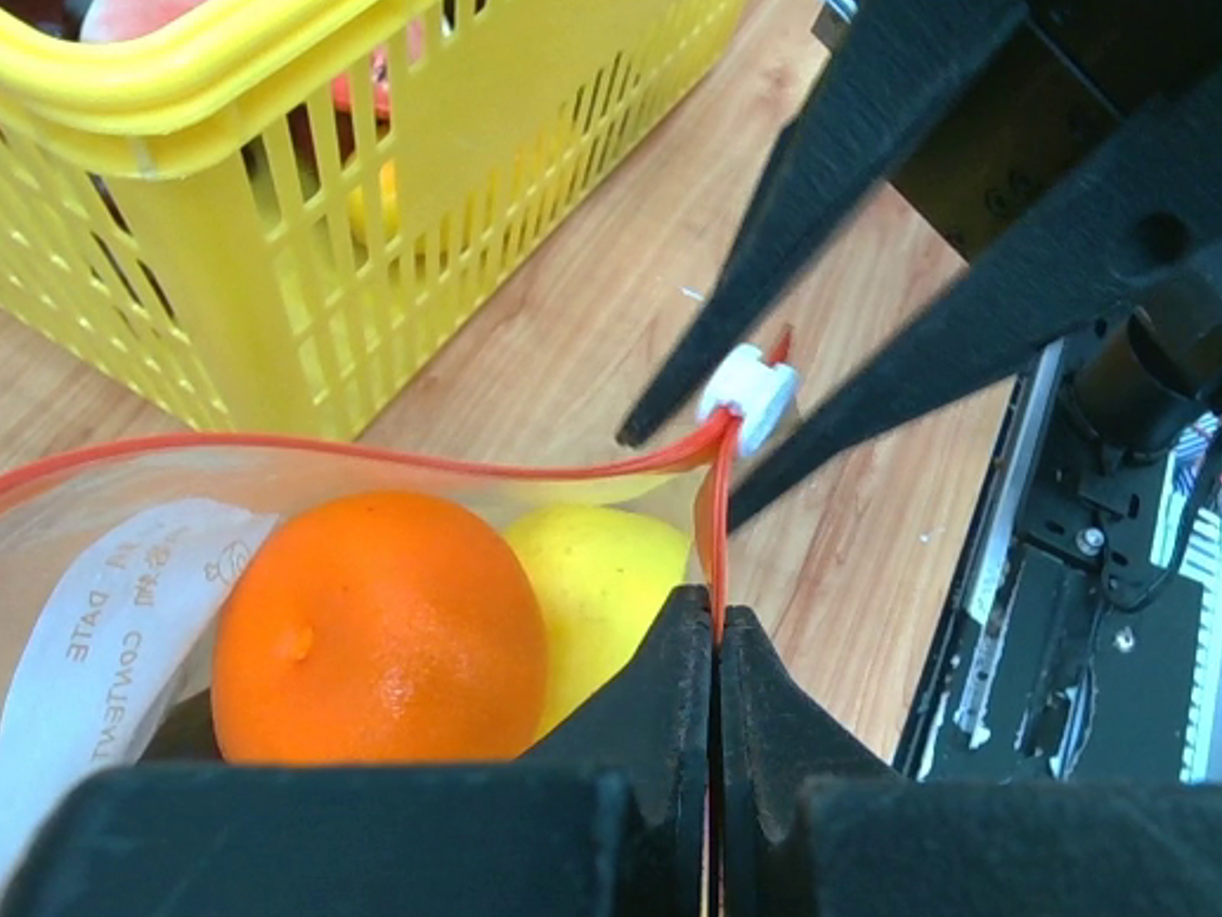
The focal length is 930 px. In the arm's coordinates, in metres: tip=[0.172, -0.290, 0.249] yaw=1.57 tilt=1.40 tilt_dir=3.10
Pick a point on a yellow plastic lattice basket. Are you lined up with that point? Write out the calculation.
Yellow plastic lattice basket: pixel (154, 192)
Spot straight below the gripper: (596, 853)
Gap right in the image ≈ -0.123 m
Gap up in the image ≈ 0.099 m
Image right, in the arm's axes = (cos(yaw), sin(yaw)) = (cos(1.57), sin(1.57)) = (0.001, 1.000)
Image up, in the arm's axes = (-sin(yaw), cos(yaw)) = (-1.000, 0.001)
Move = gap right × image right + gap up × image up = -0.123 × (0.001, 1.000) + 0.099 × (-1.000, 0.001) = (-0.099, -0.123) m
Goal = tip + move = (0.172, -0.290) + (-0.099, -0.123) = (0.073, -0.413) m
Distance to move = √((-0.099)² + (-0.123)²) = 0.158 m
Lined up (within 0.02 m)? 0.158 ≥ 0.02, so no
